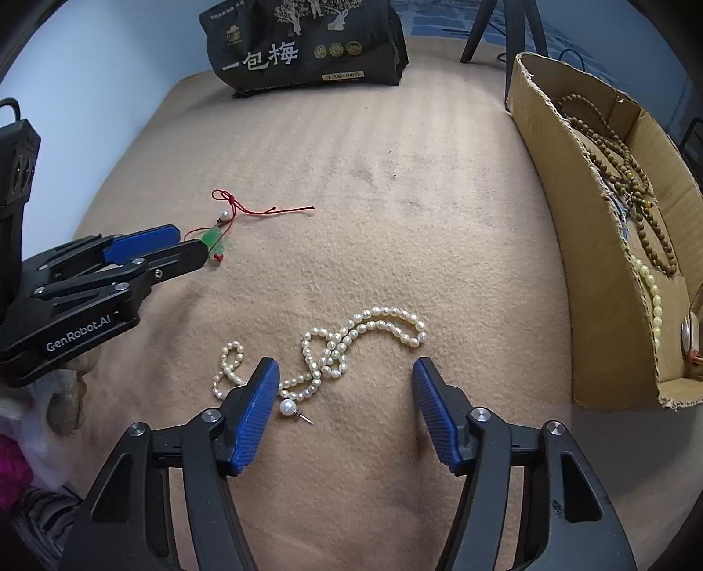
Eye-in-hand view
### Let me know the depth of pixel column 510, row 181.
Maybe 0.146 meters.

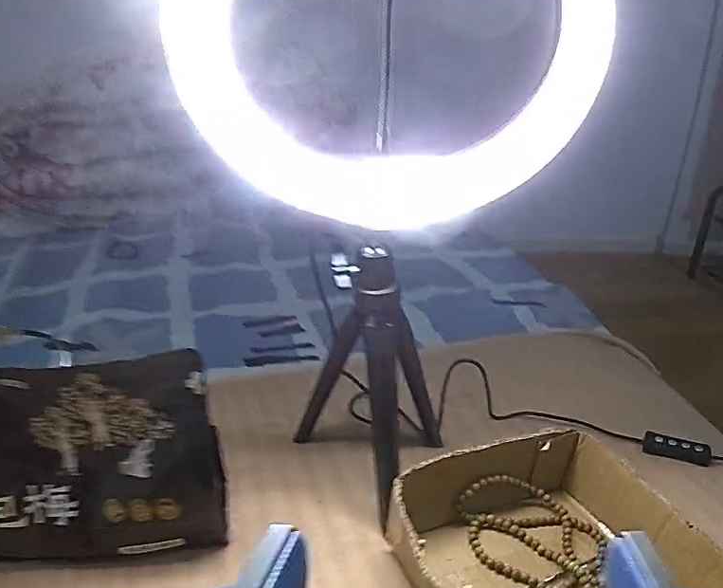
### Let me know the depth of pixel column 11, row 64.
Maybe 0.946 meters.

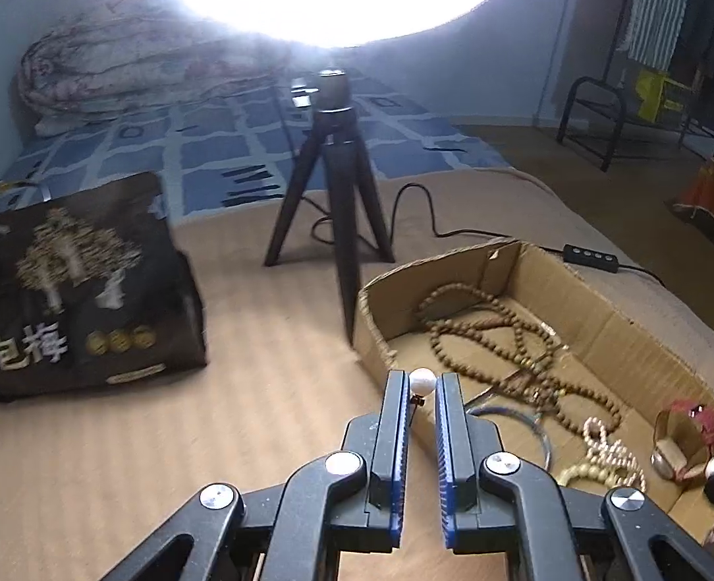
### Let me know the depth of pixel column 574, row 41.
Maybe 1.586 meters.

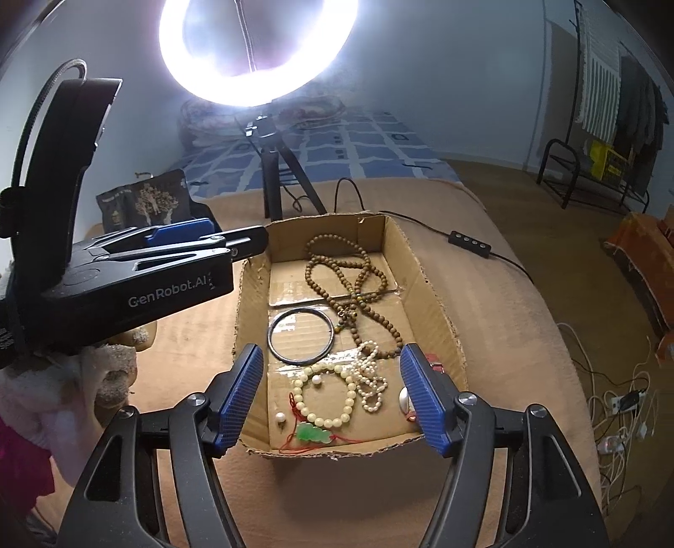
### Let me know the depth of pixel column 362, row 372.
Maybe 0.225 meters.

